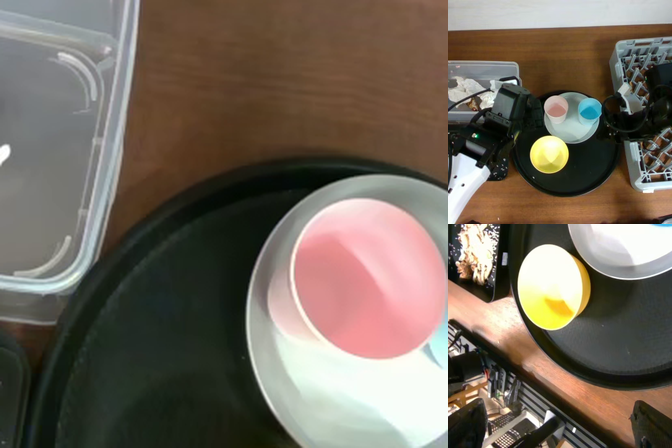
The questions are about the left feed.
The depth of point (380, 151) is 37 cm.
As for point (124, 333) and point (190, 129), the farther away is point (190, 129).
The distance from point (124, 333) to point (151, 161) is 11 cm.
